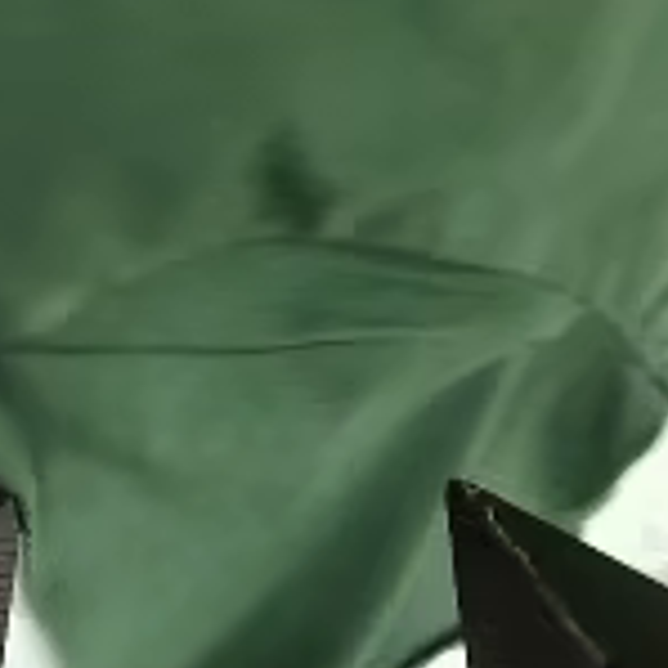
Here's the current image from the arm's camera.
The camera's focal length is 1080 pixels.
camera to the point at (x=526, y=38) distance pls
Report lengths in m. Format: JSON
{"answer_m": 0.217}

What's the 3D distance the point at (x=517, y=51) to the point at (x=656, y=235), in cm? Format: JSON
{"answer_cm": 9.7}

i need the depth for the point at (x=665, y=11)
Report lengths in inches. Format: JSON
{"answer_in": 9.6}

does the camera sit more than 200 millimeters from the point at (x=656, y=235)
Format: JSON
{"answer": true}

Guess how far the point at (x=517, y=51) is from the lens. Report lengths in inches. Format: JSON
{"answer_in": 8.6}

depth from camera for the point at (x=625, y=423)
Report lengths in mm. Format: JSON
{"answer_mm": 347}

